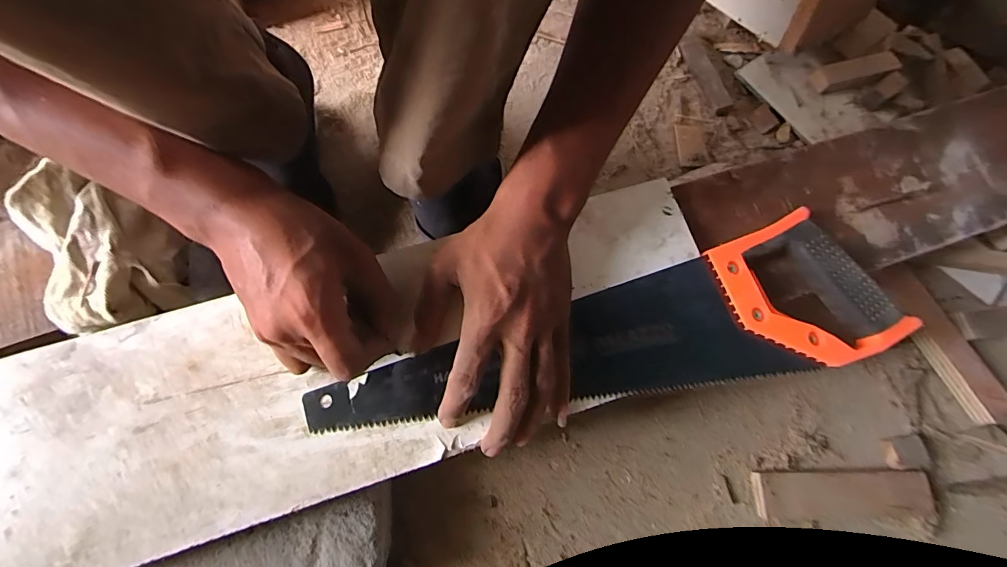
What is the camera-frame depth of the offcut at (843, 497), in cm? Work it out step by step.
Edges: (753, 498), (933, 496)
Physical size across the view ≈ 15.2 cm
Size in pixels = √((933 − 753)² + (498 − 496)²) = 180 px
Focal length ≈ 440 px
Distance = focal length × physical size / size in pixels = 440 × 15.2 / 180 = 37.2 cm
